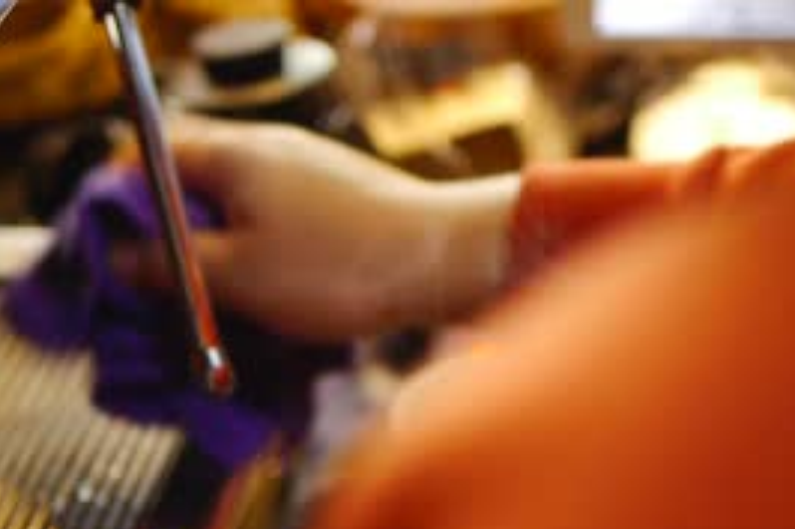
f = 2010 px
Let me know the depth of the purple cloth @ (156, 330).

Close to 91.4 centimetres.

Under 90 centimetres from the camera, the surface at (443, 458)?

Yes

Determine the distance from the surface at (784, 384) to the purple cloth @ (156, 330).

My estimate is 42.8 centimetres.

